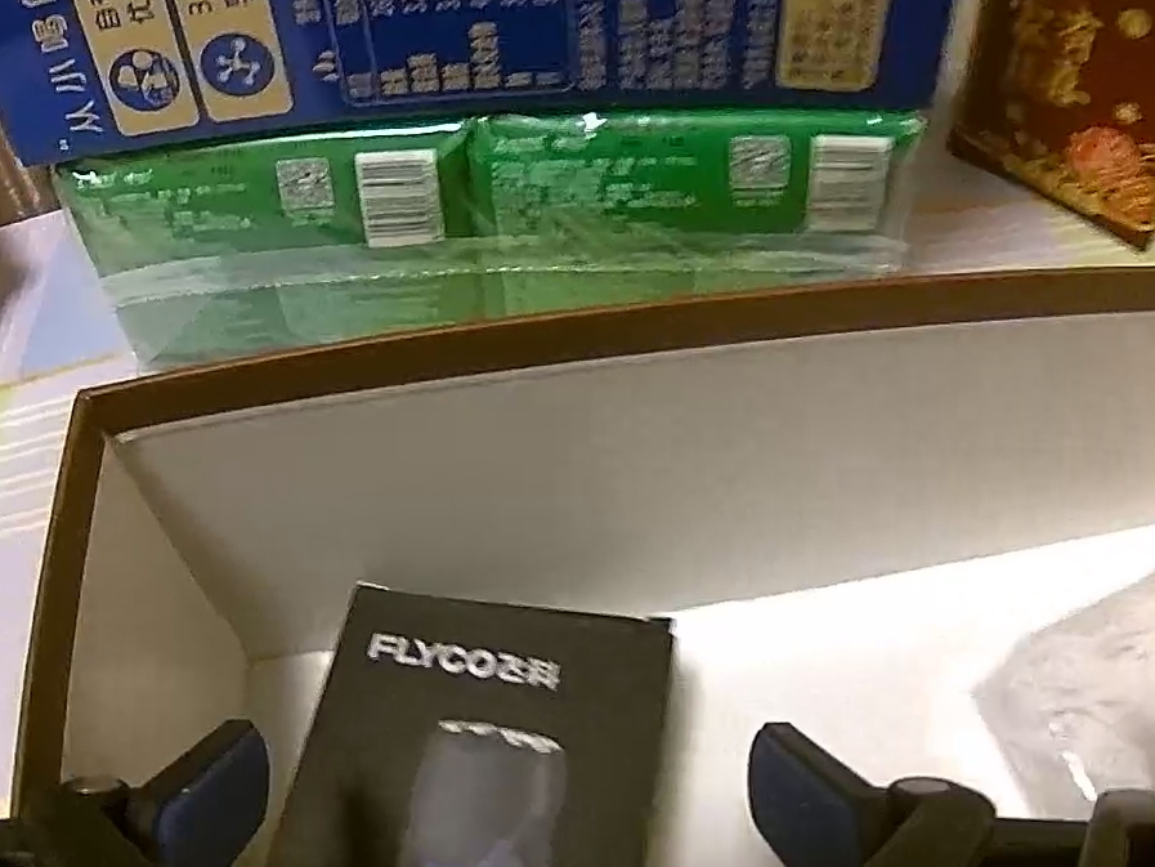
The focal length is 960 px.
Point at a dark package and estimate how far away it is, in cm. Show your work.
Location: (460, 844)
Opposite edges: (292, 783), (649, 825)
Size in pixels = sqrt((649 - 292)^2 + (825 - 783)^2) = 359 px
Actual size: about 7.9 cm
Depth = focal length * actual size / size in pixels = 960 * 7.9 / 359 = 21.1 cm
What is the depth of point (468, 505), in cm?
21.8
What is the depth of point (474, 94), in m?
0.252
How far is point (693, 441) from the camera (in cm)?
20.8
